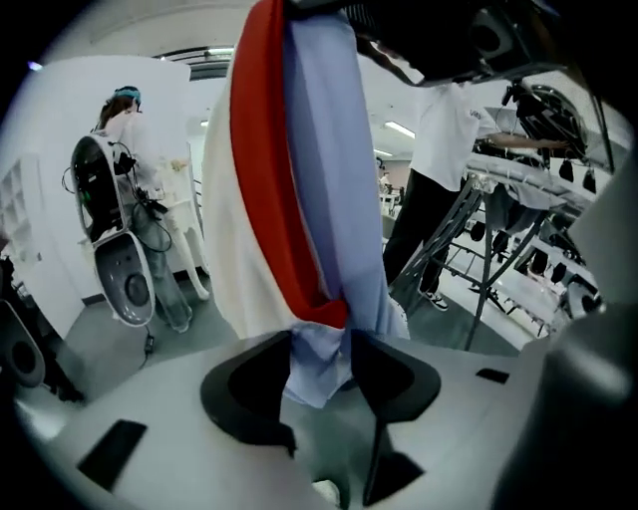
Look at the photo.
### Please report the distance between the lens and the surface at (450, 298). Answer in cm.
107.5

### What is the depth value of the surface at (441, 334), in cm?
78.0

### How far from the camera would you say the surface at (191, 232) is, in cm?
107.9

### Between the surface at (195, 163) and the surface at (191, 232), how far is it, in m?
2.953

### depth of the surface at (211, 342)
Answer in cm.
74.5

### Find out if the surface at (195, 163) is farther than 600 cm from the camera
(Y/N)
N.

